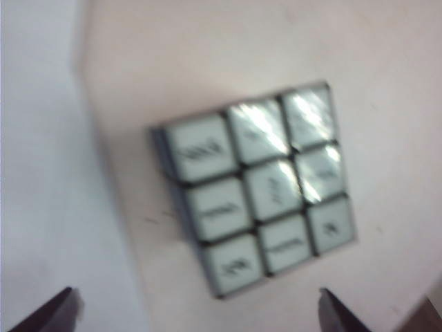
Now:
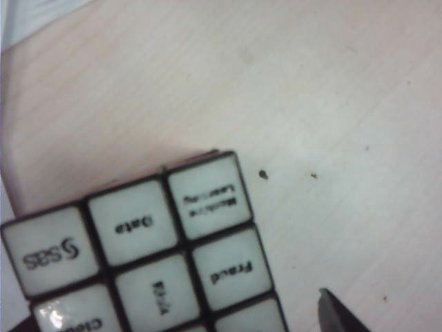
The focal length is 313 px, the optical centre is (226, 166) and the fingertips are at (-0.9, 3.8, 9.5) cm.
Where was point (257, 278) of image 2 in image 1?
[336, 183]
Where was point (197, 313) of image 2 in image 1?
[297, 204]
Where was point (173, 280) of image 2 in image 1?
[284, 178]
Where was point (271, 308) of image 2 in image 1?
[343, 206]
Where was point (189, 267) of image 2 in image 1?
[295, 169]
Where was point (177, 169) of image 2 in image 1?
[290, 93]
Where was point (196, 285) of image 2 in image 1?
[298, 183]
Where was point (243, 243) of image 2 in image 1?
[330, 155]
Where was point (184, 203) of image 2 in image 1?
[294, 119]
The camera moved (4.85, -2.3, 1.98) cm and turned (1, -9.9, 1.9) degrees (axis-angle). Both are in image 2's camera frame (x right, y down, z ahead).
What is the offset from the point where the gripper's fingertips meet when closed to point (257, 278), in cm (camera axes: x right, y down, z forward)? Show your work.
Same point in image 1: (336, 183)
Lens distortion: small
Corrected for the turn = (336, 183) rotated by (-1, 9.9, -1.9) degrees = (402, 185)
Parallax in x = 402 - 257 = 145 px
Pixels from centre = 402 - 226 = 176 px
Depth = (focal length · move right - pixels from centre · move ahead) / parallax = (313 · 4.85 - 176 · 1.98) / 145 = (1518.05 - 348.48) / 145 = 1169.57 / 145 = 8.1 cm
Right of the camera = (x - centre x) · depth / focal length = (257 - 226) · 8.1 / 313 = 0.8 cm
Down from the camera = (y - centre y) · depth / focal length = (278 - 166) · 8.1 / 313 = 2.9 cm
Offset = (right, down, depth) - fingertips = (0.8, 2.9, 8.1) - (-0.9, 3.8, 9.5) = (1.7, -0.9, -1.4) cm
Between the fingers? maybe
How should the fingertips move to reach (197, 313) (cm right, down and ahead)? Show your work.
Same point in image 1: (297, 204)
Lens distortion: small
Corrected for the turn = (297, 204) rotated by (-1, 9.9, -1.9) degrees = (358, 208)
Parallax in x = 358 - 197 = 161 px
Pixels from centre = 358 - 226 = 132 px
Depth = (focal length · move right - pixels from centre · move ahead) / parallax = (313 · 4.85 - 132 · 1.98) / 161 = (1518.05 - 261.36) / 161 = 1256.69 / 161 = 7.8 cm
Right of the camera = (x - centre x) · depth / focal length = (197 - 226) · 7.8 / 313 = -0.7 cm
Down from the camera = (y - centre y) · depth / focal length = (313 - 166) · 7.8 / 313 = 3.7 cm
Offset = (right, down, depth) - fingertips = (-0.7, 3.7, 7.8) - (-0.9, 3.8, 9.5) = (0.2, -0.1, -1.7) cm
Between the fingers? yes
